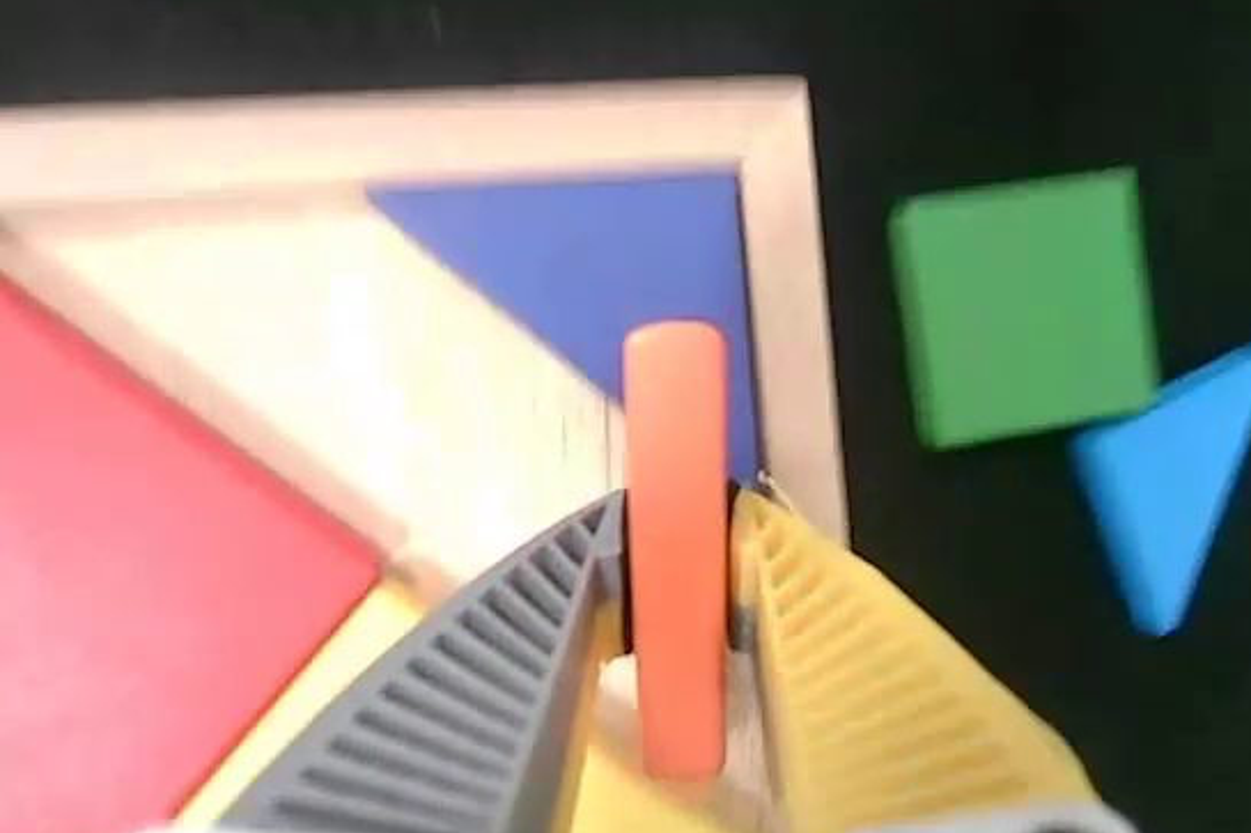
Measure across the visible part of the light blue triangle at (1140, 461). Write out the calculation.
Physical size ≈ 2.5 cm
Endpoints: (1078, 437), (1228, 495)
Apparent size = √((1228 − 1078)² + (495 − 437)²) = 161 px
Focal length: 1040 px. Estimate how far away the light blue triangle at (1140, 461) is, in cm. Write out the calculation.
Distance = focal length × physical size ÷ apparent size = 1040 × 2.5 ÷ 161 = 16.1 cm
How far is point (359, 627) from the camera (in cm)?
13.5
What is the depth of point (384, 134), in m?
0.14
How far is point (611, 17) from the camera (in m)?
0.14
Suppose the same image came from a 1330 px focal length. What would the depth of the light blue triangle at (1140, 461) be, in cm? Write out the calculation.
Distance = focal length × physical size ÷ apparent size = 1330 × 2.5 ÷ 161 = 20.7 cm
